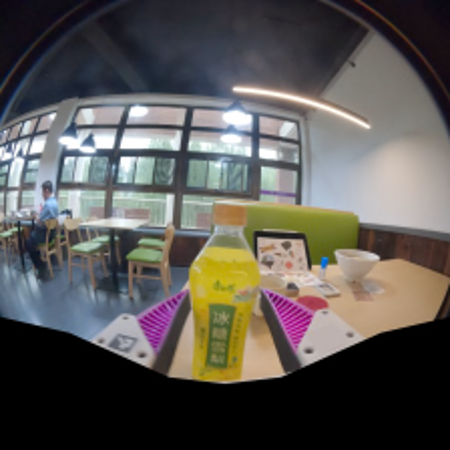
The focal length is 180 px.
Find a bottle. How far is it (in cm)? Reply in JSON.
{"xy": [223, 278], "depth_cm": 12.7}
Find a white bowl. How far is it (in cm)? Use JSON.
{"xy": [354, 264], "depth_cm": 45.5}
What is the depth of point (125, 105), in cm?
244.7
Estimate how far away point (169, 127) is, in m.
2.846
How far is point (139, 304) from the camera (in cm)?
158.4
